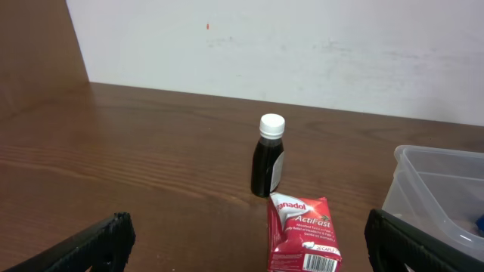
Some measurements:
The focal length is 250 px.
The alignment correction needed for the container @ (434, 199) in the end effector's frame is 167 millimetres to the right and 71 millimetres down.
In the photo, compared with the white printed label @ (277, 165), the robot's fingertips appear lower.
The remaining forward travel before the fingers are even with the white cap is 202 millimetres.
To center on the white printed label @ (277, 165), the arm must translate right.
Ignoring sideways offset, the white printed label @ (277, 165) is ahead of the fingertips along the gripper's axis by 201 millimetres.
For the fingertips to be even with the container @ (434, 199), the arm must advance 96 millimetres.
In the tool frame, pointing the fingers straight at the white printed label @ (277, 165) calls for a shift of 45 millimetres to the right and 103 millimetres down.
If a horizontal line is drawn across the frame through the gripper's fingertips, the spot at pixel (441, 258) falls below it.
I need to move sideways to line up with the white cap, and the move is 36 millimetres to the right.
